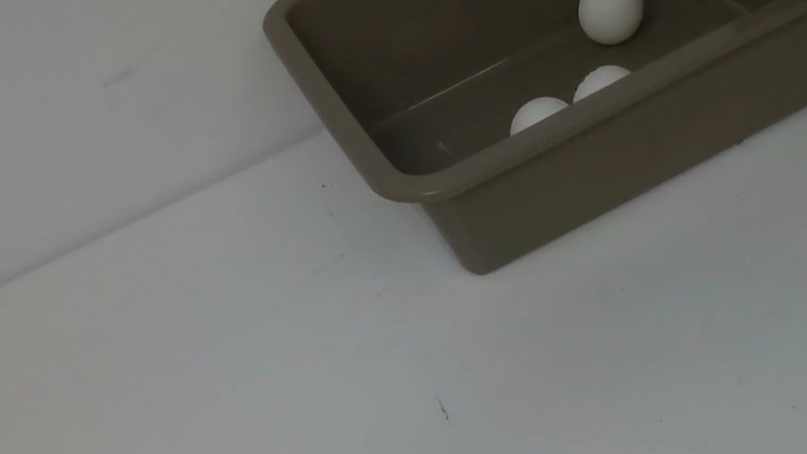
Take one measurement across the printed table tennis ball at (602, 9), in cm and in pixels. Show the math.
True span ≈ 3.9 cm
Endpoints: (578, 9), (642, 9)
Span in pixels = 642 - 578 = 64 px
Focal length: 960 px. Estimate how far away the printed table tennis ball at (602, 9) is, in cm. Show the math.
Distance from the camera = focal length · true span / span in pixels = 960 · 3.9 / 64 = 58.5 cm
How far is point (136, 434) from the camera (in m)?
0.49
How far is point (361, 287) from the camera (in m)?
0.52
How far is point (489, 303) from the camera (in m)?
0.50
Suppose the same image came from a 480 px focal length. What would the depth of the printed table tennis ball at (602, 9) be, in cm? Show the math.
Distance from the camera = focal length · true span / span in pixels = 480 · 3.9 / 64 = 29.2 cm
